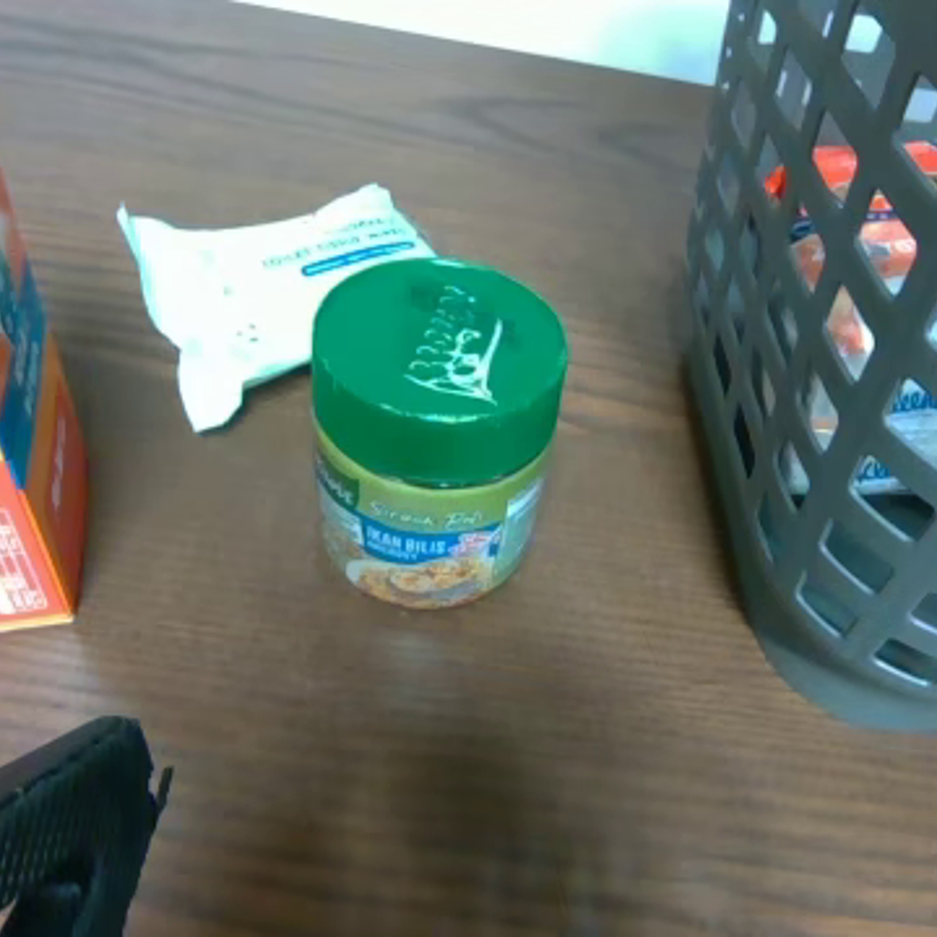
**After a horizontal flip of this frame, like a selfie preview, where would the white wipes pack appear: left or right?**
right

**Setting something down next to the white wipes pack but not between the white wipes pack and the green-lidded jar, which side of the white wipes pack should it go, left or right?**
left

